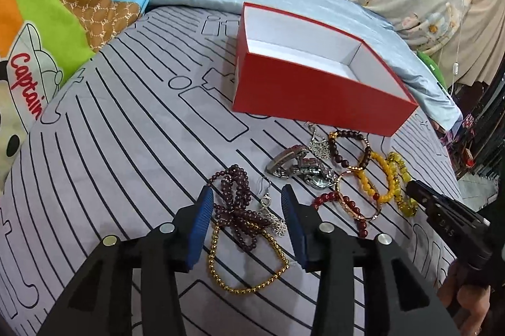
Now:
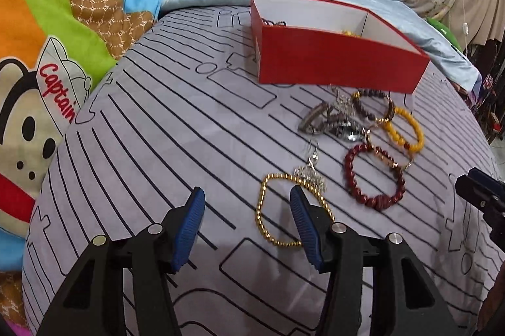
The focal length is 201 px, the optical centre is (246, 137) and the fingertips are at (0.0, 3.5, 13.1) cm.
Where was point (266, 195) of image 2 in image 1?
[220, 237]
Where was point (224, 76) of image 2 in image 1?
[197, 96]
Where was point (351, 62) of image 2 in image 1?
[334, 101]
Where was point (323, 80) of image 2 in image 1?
[301, 115]
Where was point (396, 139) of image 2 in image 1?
[366, 189]
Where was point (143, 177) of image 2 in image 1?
[99, 198]
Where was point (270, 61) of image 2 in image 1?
[248, 88]
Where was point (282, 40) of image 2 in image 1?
[264, 69]
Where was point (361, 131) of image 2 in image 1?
[331, 178]
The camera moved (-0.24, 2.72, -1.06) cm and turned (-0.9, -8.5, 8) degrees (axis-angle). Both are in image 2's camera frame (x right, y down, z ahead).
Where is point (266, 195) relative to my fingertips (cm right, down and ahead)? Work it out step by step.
Same point in image 1: (220, 237)
Lens distortion: too large to triangulate
Depth by eye: about 13.5 cm
Right of the camera = (x - centre x) * depth / focal length = (266 - 246) * 13.5 / 201 = 1.3 cm
Down from the camera = (y - centre y) * depth / focal length = (195 - 137) * 13.5 / 201 = 3.9 cm
Offset = (right, down, depth) - fingertips = (1.3, 3.9, 13.5) - (0.0, 3.5, 13.1) = (1.3, 0.4, 0.4) cm
Is that point where the fingertips would close? yes
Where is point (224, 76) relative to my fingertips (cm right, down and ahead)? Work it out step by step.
Same point in image 1: (197, 96)
Lens distortion: small
Without the rotation = (197, 96) rotated by (0.9, 8.5, -8) degrees = (222, 99)
Disparity in y = 99 - 76 = 23 px
Pixels from centre = 99 - 137 = -38 px
Depth = (focal length * move down - pixels from centre * move ahead) / disparity = (201 * 2.72 - (-38) * (-1.06)) / 23 = (546.72 - 40.28) / 23 = 506.44 / 23 = 22.0 cm
Right of the camera: about -2.4 cm
Down from the camera: about -6.9 cm
Offset = (right, down, depth) - fingertips = (-2.4, -6.9, 22.0) - (0.0, 3.5, 13.1) = (-2.4, -10.4, 8.9) cm
Is that point where the fingertips would close? no
